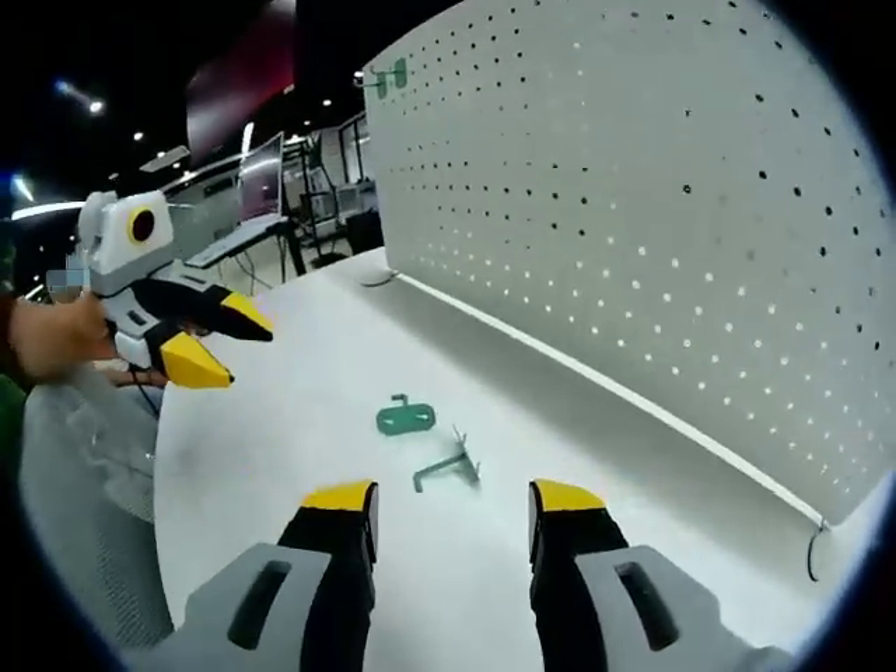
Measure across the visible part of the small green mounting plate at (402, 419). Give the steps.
Actual size ≈ 4.3 cm
Opposite edges: (377, 414), (434, 414)
Size in pixels = 434 - 377 = 57 px
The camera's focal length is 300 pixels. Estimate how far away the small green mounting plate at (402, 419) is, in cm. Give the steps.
Depth = focal length · actual size / size in pixels = 300 · 4.3 / 57 = 22.6 cm
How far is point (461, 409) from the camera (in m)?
0.236
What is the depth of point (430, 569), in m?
0.133
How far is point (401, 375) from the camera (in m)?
0.277
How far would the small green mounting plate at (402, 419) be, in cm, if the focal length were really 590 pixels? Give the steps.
Depth = focal length · actual size / size in pixels = 590 · 4.3 / 57 = 44.5 cm
